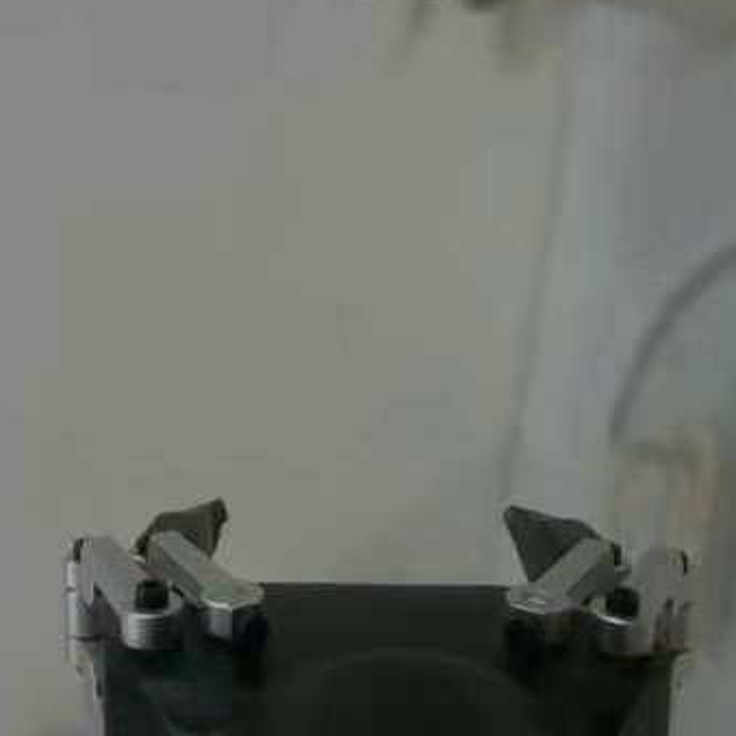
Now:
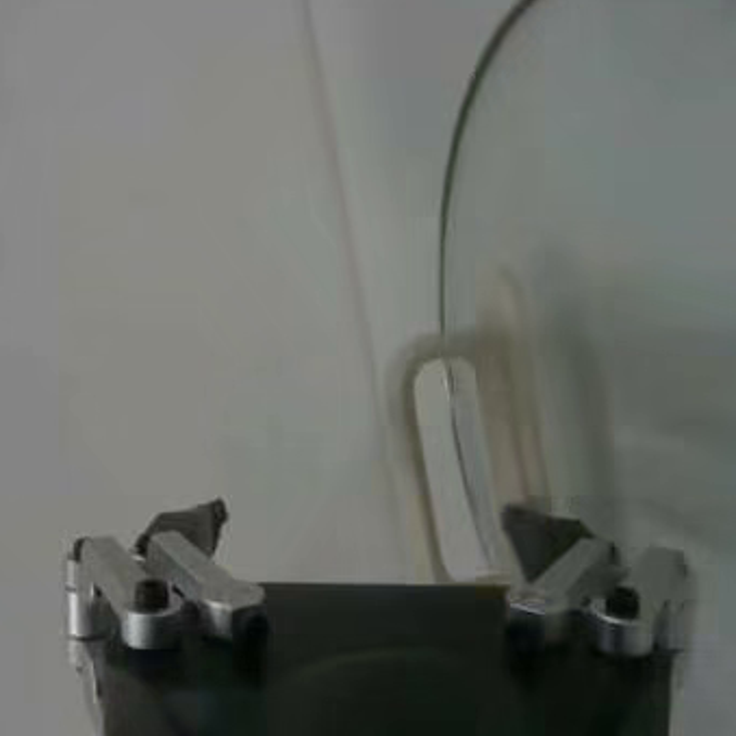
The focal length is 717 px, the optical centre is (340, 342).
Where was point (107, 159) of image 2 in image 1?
[365, 145]
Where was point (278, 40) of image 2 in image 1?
[540, 84]
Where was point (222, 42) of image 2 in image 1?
[491, 72]
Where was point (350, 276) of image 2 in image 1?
[533, 304]
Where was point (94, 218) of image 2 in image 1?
[339, 190]
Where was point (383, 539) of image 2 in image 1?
[485, 525]
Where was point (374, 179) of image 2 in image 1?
[593, 244]
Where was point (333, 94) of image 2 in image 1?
[576, 152]
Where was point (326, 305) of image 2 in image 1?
[505, 321]
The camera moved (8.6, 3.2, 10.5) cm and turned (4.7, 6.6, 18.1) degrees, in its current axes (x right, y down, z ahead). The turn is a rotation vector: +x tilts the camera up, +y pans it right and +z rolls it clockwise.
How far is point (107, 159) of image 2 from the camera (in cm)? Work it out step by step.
Match in image 1: (365, 145)
Lens distortion: small
Corrected for the turn = (365, 145) rotated by (-4.7, -6.6, -18.1) degrees = (231, 220)
Disparity in x = 231 - 107 = 124 px
Pixels from centre = 231 - 340 = -109 px
Depth = (focal length * move right - pixels from centre * move ahead) / disparity = (717 * 8.6 - (-109) * 10.5) / 124 = (6166.2 - (-1144.5)) / 124 = 7310.7 / 124 = 59.0 cm
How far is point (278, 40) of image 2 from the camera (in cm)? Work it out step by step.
Match in image 1: (540, 84)
Lens distortion: small
Corrected for the turn = (540, 84) rotated by (-4.7, -6.6, -18.1) degrees = (374, 118)
Disparity in x = 374 - 278 = 96 px
Pixels from centre = 374 - 340 = 34 px
Depth = (focal length * move right - pixels from centre * move ahead) / disparity = (717 * 8.6 - 34 * 10.5) / 96 = (6166.2 - 357) / 96 = 5809.2 / 96 = 60.5 cm
